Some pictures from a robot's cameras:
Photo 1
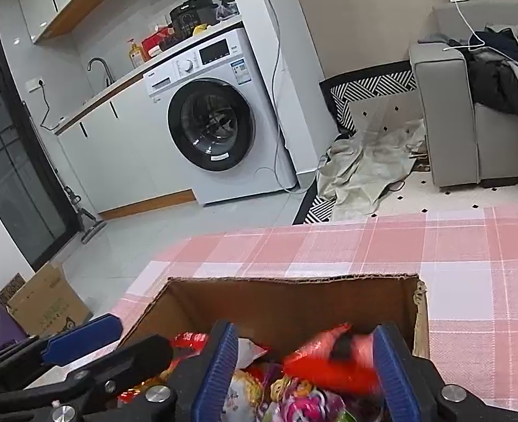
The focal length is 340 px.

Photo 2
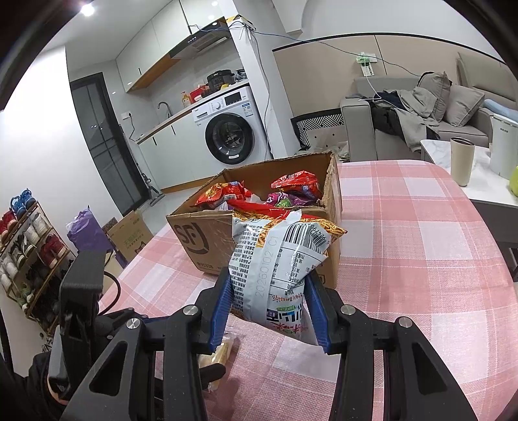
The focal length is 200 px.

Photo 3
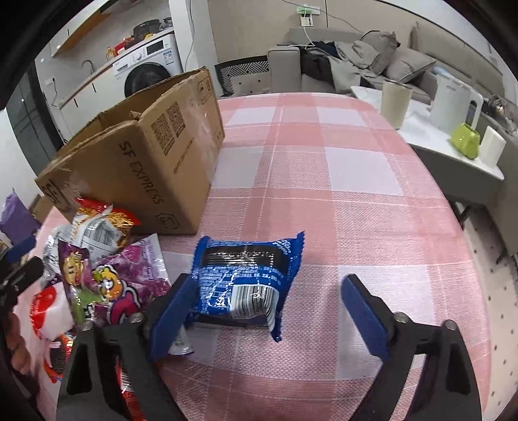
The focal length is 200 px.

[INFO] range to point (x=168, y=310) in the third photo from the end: 0.3 metres
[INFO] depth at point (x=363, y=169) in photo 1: 1.8 metres
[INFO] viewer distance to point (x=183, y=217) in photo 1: 2.3 metres
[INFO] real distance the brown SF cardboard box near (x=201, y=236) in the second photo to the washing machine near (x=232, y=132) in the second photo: 1.9 metres
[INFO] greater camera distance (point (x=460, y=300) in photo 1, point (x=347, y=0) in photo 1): Point (x=347, y=0) in photo 1
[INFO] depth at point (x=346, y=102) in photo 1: 2.1 metres
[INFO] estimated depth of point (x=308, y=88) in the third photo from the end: 1.8 metres
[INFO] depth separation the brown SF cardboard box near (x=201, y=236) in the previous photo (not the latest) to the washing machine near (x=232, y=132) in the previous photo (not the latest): 1.7 metres
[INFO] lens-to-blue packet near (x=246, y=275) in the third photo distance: 0.1 metres
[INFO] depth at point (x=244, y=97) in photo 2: 1.6 metres
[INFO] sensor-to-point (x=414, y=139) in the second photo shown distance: 1.0 metres
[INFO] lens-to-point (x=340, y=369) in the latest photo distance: 0.1 metres
